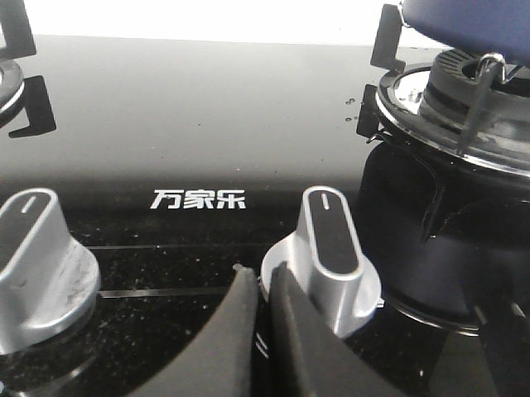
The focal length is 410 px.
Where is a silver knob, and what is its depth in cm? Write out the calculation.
Pixel: (48, 272)
Opposite edges: (50, 190), (50, 337)
Span in pixels = 337 - 190 = 147 px
Real span ~ 4.7 cm
Distance = focal length * real span / span in pixels = 410 * 4.7 / 147 = 13.1 cm
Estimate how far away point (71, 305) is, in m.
0.132
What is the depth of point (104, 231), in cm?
18.3
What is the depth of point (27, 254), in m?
0.120
